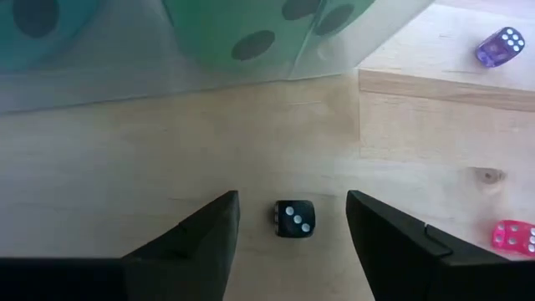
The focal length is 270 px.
Starting at the small black die at (294,219) in the picture, which horizontal direction leads toward the small pink die at (514,237), right or left?
[A] right
[B] left

A

After an up-down flip of the picture, where would the small purple die at (501,45) sit relative to the small black die at (294,219): right or left?
[A] right
[B] left

A

Suppose the small purple die at (501,45) and a cup placed at the exact middle of the image trade positions. Which way does the cup travel, left or right?
[A] left
[B] right

B

